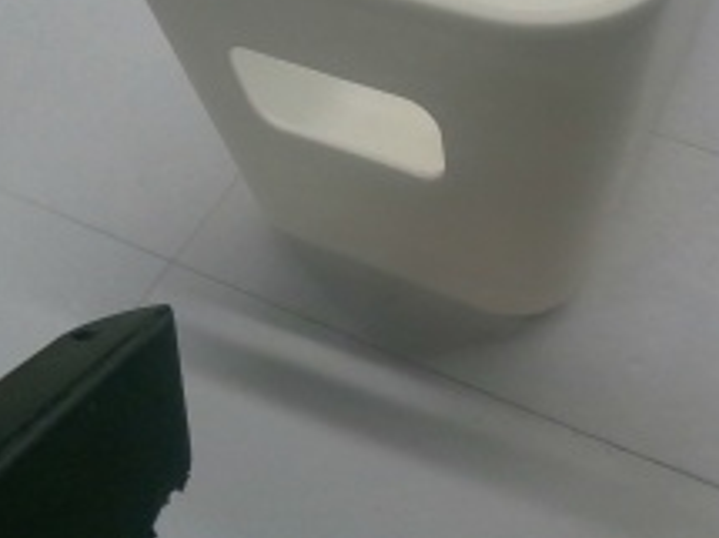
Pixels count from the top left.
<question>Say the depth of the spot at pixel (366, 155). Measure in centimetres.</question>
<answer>13.8</answer>
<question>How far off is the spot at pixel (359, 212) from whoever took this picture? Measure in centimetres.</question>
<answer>15.9</answer>
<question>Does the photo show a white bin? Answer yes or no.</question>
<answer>yes</answer>
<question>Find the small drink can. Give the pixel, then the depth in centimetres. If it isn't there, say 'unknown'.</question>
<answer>unknown</answer>
